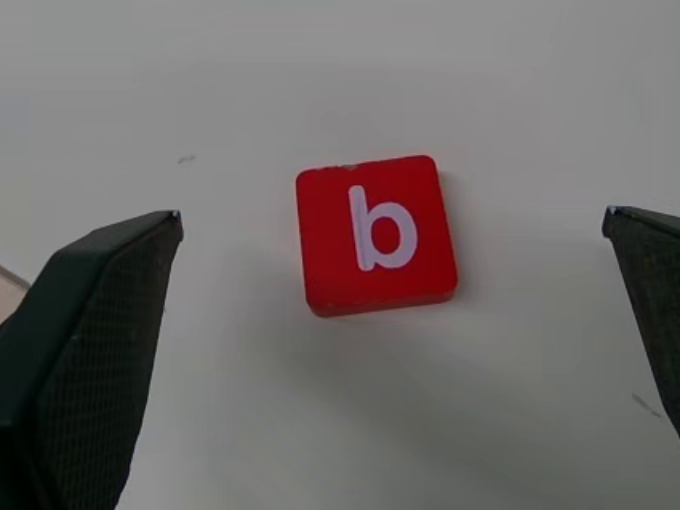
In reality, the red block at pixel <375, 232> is 3.1 cm wide.
